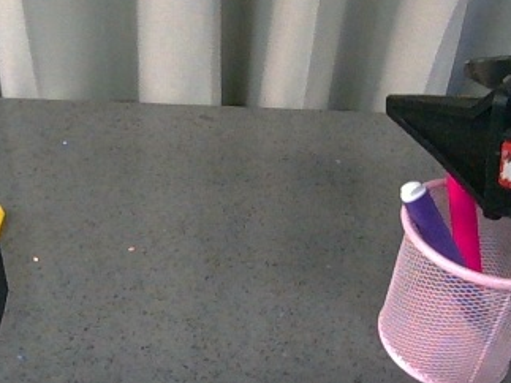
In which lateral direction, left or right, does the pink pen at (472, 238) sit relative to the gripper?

right

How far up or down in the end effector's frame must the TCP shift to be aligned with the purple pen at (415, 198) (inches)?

The gripper should go 5.4 inches down.

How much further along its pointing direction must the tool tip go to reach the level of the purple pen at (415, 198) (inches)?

Around 8.3 inches to go.

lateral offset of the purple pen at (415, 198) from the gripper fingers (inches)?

Looks like 4.5 inches right.

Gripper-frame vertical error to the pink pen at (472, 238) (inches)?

It's 6.4 inches down in the gripper's frame.

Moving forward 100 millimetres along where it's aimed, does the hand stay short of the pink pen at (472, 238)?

Yes

